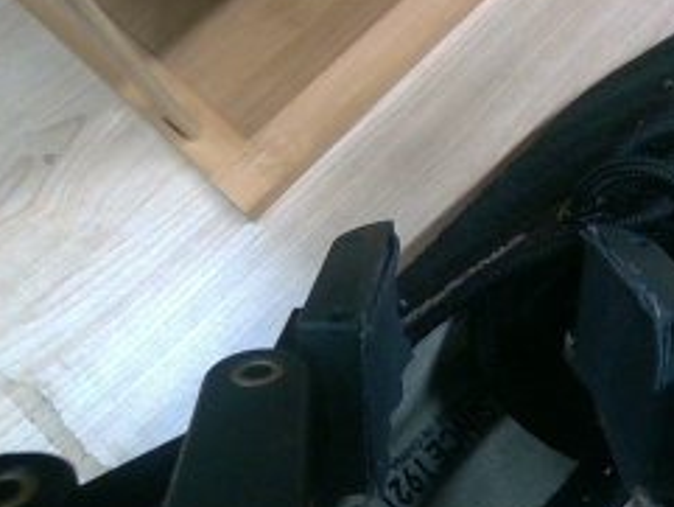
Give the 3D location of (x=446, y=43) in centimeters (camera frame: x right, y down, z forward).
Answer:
(4.4, -8.5, 24.1)

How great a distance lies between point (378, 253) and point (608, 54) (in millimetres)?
182

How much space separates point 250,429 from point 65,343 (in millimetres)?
189

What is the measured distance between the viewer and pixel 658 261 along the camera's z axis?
0.085 metres

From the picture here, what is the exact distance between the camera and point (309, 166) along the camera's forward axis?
0.770 ft

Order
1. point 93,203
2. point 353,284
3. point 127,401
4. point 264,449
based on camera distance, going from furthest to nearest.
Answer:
point 93,203 → point 127,401 → point 353,284 → point 264,449

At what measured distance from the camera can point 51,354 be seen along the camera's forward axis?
0.233 meters

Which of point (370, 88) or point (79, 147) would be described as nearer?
point (370, 88)

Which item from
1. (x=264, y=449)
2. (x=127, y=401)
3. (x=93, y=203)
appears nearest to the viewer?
(x=264, y=449)

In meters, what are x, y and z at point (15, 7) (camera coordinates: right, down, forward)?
(-0.135, -0.105, 0.283)

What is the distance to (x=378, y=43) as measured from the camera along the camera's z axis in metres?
0.238

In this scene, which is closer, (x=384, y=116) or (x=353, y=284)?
(x=353, y=284)

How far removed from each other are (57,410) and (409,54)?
0.181 metres

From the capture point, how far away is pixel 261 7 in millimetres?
257

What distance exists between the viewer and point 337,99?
232 mm

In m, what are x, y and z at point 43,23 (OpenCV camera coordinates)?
(-0.122, -0.097, 0.277)

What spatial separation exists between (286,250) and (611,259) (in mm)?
152

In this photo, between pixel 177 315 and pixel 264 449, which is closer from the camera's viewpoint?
pixel 264 449

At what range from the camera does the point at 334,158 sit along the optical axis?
235mm

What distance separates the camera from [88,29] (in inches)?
7.15

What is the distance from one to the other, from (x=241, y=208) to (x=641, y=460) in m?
0.174

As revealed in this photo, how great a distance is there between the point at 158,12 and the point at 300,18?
0.060 m

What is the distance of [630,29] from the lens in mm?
228
